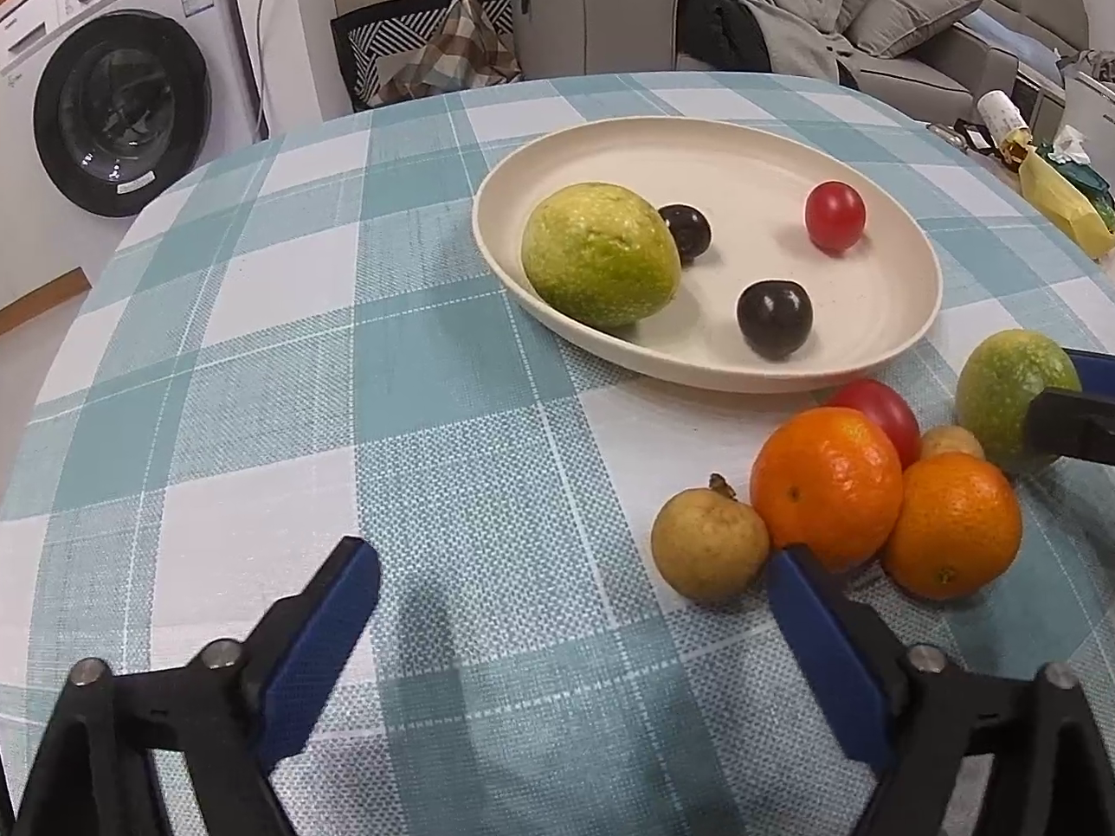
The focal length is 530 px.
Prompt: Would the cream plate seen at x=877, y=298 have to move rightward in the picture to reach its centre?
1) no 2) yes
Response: 1

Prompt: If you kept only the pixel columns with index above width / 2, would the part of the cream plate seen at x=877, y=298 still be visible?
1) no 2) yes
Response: 2

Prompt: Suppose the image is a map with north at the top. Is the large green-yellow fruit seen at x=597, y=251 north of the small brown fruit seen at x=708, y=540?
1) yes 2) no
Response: 1

